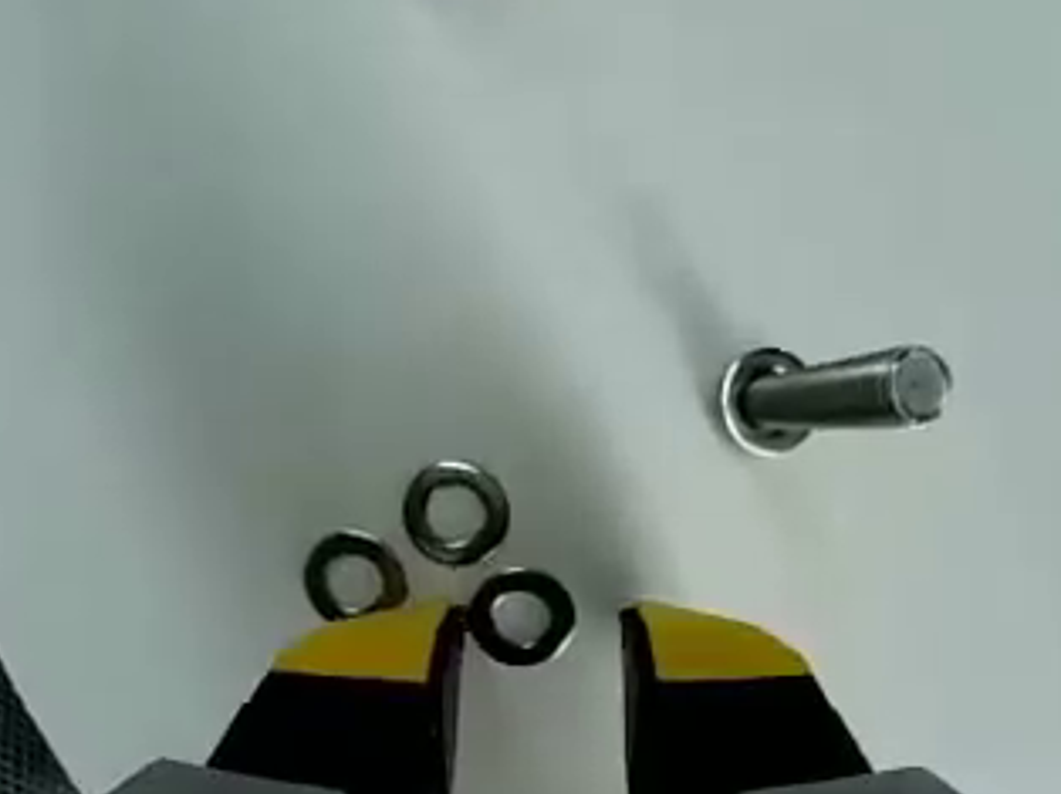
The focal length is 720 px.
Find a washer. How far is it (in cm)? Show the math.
Location: (451, 474)
Edges: (403, 513), (508, 513)
Size in the image = 508 − 403 = 105 px
Real size ≈ 1.9 cm
Distance = focal length × real size ÷ size in the image = 720 × 1.9 ÷ 105 = 13.0 cm
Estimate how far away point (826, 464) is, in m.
0.128
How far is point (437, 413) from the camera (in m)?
0.131
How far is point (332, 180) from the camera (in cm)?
13.9
